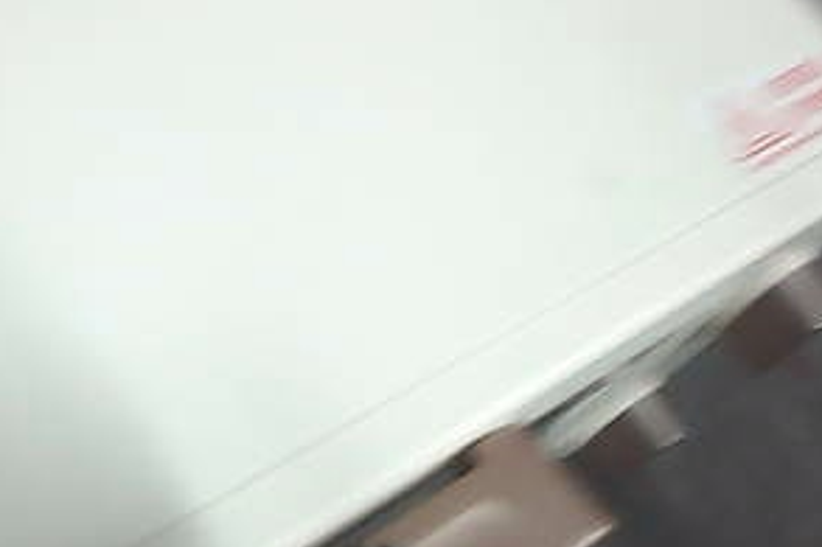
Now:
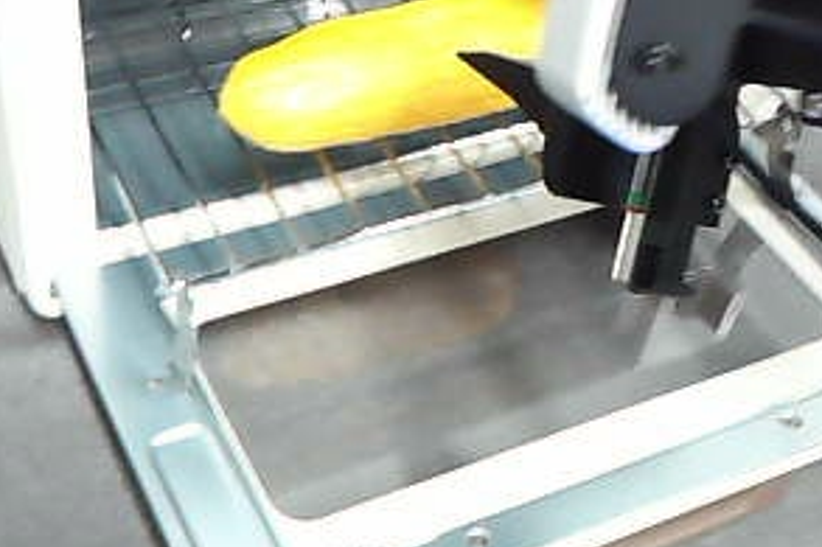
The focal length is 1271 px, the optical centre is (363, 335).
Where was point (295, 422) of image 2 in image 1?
out of view
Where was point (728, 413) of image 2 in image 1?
out of view
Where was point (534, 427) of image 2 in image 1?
out of view
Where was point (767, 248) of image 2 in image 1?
out of view
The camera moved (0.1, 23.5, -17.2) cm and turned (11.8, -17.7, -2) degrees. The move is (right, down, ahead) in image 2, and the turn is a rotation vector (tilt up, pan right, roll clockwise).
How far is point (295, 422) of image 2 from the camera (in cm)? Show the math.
In image 1: out of view, so can't triangulate
Depth ≈ 45.6 cm
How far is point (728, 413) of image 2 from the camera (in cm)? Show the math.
In image 1: out of view, so can't triangulate
Depth ≈ 41.9 cm
